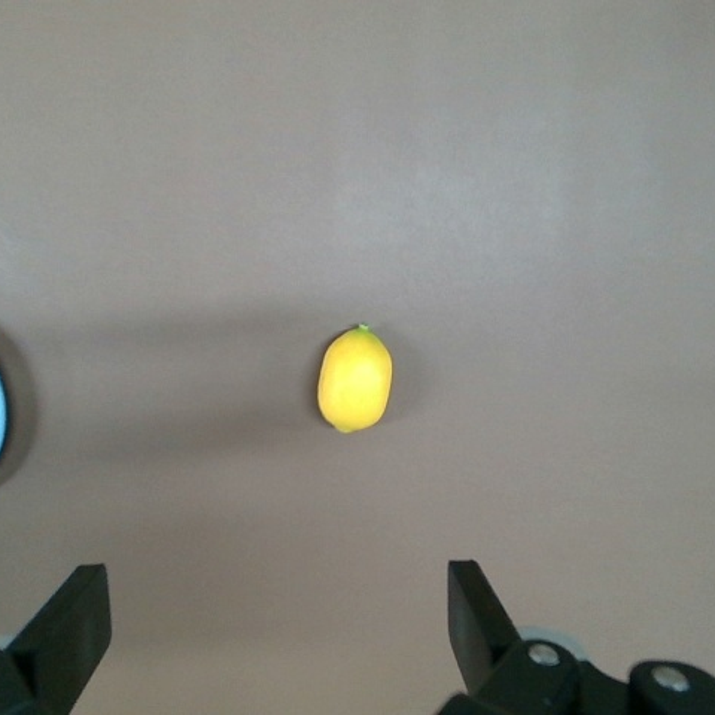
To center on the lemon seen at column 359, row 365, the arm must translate right.
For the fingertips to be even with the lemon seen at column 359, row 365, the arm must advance 30.3 centimetres.
